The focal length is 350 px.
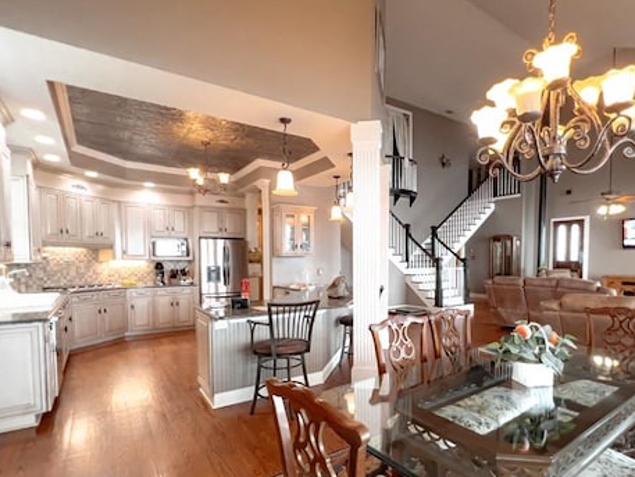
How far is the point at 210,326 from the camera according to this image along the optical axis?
339 cm

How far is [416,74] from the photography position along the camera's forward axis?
23.4 ft

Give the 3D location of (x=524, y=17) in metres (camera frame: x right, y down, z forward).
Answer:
(3.02, -3.14, 5.06)

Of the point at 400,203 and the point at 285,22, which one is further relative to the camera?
the point at 400,203

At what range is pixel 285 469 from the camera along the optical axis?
40.2 inches

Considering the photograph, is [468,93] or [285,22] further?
[468,93]

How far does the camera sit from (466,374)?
193 cm

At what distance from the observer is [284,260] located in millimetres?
6082

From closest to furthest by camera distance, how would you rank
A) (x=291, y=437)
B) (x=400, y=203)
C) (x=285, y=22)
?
(x=291, y=437) → (x=285, y=22) → (x=400, y=203)

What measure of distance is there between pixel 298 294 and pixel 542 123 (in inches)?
125

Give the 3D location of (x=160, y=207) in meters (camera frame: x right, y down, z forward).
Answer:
(-2.87, -0.50, 7.13)

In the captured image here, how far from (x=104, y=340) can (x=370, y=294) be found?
4907 mm

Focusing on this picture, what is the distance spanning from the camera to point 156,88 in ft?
9.28

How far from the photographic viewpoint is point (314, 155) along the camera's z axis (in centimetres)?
498

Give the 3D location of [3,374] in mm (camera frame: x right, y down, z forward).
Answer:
(-2440, 1105, 3006)

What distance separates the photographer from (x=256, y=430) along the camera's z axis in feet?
9.14

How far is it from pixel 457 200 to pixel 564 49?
291 inches

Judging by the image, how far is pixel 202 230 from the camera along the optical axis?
287 inches

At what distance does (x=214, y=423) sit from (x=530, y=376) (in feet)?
8.24

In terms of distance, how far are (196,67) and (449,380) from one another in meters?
2.65

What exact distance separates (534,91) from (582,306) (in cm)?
251

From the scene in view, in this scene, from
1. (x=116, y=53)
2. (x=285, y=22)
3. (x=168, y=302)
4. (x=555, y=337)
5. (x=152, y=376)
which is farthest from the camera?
(x=168, y=302)

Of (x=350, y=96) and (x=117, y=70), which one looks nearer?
(x=117, y=70)
